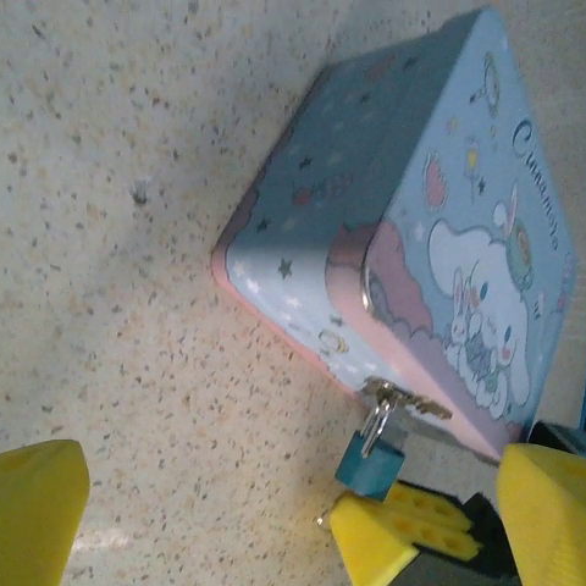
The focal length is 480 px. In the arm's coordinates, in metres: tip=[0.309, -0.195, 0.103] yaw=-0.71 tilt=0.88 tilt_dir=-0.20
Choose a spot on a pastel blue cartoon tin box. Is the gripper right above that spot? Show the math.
Pastel blue cartoon tin box: at (431, 244)
Going straight down, the gripper lands at: (91, 380)
Offset right in the picture ≈ 0.080 m
Offset up in the picture ≈ 0.045 m
Picture right, in the arm's axes = (cos(yaw), sin(yaw)) = (cos(-0.71), sin(-0.71)) = (0.758, -0.652)
Picture up, in the arm's axes = (-sin(yaw), cos(yaw)) = (0.652, 0.758)
Move = offset right · picture right + offset up · picture up = 0.080 · (0.758, -0.652) + 0.045 · (0.652, 0.758) = (0.090, -0.018) m
Goal = tip + move = (0.309, -0.195) + (0.090, -0.018) = (0.399, -0.213) m
Distance to move = √(0.090² + (-0.018)²) = 0.092 m
Lined up (within 0.02 m)? 0.092 ≥ 0.02, so no
